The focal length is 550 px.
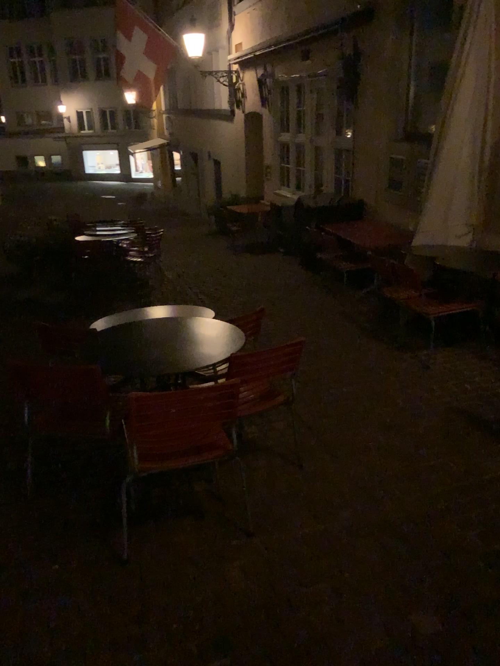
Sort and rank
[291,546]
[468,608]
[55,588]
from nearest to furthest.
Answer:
[468,608], [55,588], [291,546]

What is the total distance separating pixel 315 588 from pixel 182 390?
0.89 m

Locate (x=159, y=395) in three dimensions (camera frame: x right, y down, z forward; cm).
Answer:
(-33, 25, 202)

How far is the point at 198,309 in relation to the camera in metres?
3.15

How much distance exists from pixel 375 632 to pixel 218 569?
630 mm

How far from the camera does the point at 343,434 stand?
3.25 m

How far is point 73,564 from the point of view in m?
2.22

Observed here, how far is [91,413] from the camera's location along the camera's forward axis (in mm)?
2570

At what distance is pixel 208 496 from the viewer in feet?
8.72

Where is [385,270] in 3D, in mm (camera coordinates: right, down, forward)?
(1117, -451, 4531)

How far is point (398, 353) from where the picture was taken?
4.43 m

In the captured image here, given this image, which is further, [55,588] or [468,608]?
[55,588]

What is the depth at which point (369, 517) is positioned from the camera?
2.49 meters

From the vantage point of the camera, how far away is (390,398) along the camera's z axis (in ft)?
12.1

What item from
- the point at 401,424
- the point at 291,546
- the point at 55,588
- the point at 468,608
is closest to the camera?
the point at 468,608

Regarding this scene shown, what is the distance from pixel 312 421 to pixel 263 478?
2.32 ft

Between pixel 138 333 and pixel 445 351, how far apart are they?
8.72 ft

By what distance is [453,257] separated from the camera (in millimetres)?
4562

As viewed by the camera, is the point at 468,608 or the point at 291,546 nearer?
the point at 468,608

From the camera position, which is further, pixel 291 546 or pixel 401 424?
pixel 401 424

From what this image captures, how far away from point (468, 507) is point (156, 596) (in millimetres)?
1413

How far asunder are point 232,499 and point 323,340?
2.41 meters

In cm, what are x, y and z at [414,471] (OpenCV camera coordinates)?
(84, 74, 282)
